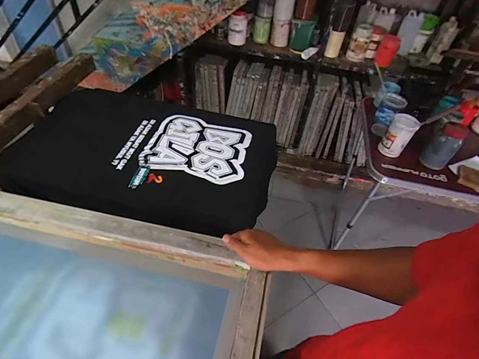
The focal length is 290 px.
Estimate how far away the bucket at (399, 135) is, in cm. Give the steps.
Opposite edges: (411, 115), (386, 156)
True size ≈ 19.3 cm
Size in the image = √((411 - 386)² + (156 - 115)²) = 48 px
Distance from the camera = focal length × true size / size in the image = 290 × 19.3 / 48 = 116.6 cm
